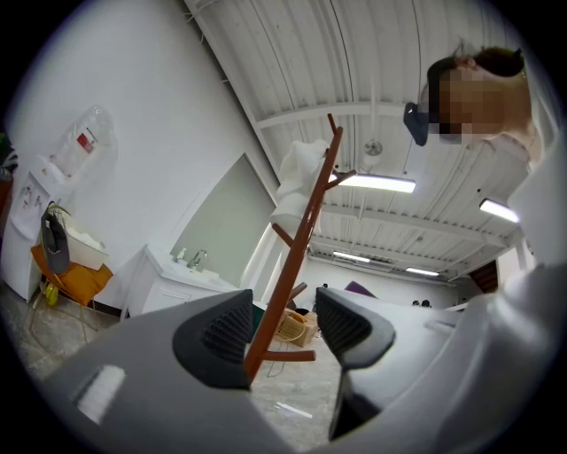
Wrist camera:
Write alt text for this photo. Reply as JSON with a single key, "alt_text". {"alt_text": "Fisheye view past two dark gripper fingers toward a reddish-brown wooden coat stand in a white room, with a person in a cap at the upper right."}
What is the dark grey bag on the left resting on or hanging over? An orange-brown chair
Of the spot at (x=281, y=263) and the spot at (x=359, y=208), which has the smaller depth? The spot at (x=359, y=208).
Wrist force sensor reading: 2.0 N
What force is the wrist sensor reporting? 2.0 N
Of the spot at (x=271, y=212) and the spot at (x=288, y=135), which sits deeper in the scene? The spot at (x=271, y=212).
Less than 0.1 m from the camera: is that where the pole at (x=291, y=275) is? No.
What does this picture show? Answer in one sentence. A wide-angle gripper camera looks up at a brown wooden coat stand with a white item hanging on it, in a bright room with a sink, a chair and a person wearing a cap.
